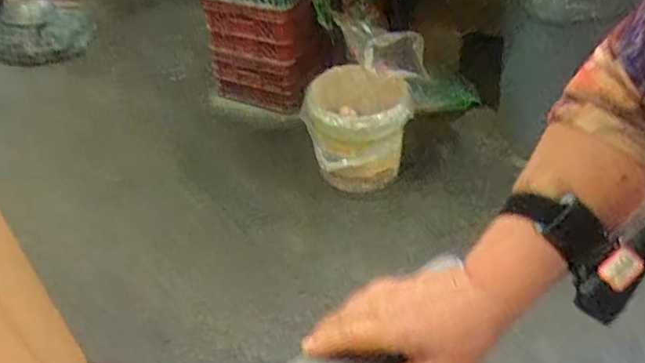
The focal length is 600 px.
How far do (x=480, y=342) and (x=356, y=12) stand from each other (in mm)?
1665

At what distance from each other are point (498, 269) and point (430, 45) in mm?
1463

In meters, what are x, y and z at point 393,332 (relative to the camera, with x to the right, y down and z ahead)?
(0.053, 0.112, 0.448)

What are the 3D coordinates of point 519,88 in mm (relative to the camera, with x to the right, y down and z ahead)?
(574, -269, 1783)

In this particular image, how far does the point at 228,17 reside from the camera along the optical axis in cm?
192.7

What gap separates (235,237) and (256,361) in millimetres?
454

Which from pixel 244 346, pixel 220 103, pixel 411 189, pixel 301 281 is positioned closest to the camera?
pixel 244 346

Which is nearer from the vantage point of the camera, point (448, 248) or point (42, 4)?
point (448, 248)

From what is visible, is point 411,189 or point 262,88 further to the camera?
point 262,88

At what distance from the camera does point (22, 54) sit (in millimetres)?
2335

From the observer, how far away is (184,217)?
161.6 cm

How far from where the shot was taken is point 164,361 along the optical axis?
52.18 inches

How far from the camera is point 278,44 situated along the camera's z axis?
6.598 ft

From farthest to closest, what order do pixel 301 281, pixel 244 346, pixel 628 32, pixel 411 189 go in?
pixel 411 189 → pixel 301 281 → pixel 244 346 → pixel 628 32

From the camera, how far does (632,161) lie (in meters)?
0.422

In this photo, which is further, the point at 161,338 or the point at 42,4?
the point at 42,4

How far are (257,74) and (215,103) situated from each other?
0.173 m

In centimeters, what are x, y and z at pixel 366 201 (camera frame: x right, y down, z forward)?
(12.4, 5.8, 172.0)

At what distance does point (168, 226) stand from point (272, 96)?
0.689 meters

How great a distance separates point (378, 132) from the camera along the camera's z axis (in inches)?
64.03

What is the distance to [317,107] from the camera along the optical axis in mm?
1712

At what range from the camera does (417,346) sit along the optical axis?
1.448 ft

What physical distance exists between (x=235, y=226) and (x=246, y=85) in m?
0.591
